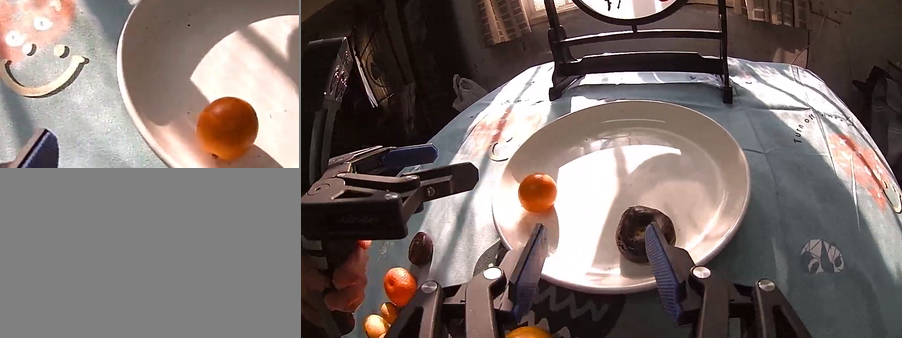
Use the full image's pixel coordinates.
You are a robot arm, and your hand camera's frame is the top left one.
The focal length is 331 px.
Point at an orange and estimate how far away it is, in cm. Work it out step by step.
Pixel: (226, 136)
Opposite edges: (204, 151), (250, 105)
Span in pixels = √((250 - 204)² + (151 - 105)²) = 65 px
True span ≈ 3.9 cm
Distance from the camera = focal length × true span / span in pixels = 331 × 3.9 / 65 = 19.9 cm
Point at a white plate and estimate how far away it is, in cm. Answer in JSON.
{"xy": [180, 0], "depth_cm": 29.7}
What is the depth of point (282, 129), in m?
0.222
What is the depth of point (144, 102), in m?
0.214
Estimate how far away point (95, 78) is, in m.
0.253
